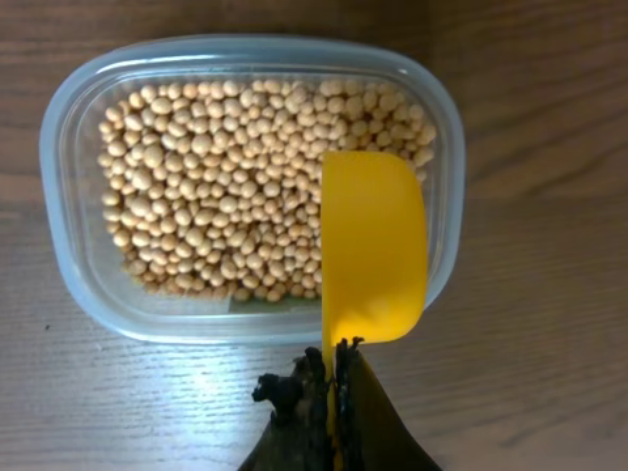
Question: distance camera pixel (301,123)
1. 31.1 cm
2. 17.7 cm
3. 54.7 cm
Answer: 2. 17.7 cm

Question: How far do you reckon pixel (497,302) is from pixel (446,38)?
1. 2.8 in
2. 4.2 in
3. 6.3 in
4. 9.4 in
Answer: 3. 6.3 in

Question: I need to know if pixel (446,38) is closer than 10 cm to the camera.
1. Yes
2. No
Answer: 2. No

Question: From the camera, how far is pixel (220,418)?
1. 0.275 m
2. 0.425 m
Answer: 1. 0.275 m

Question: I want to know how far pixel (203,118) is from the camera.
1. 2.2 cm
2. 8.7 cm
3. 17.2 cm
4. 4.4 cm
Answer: 3. 17.2 cm

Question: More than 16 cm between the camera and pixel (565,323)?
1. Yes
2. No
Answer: 1. Yes

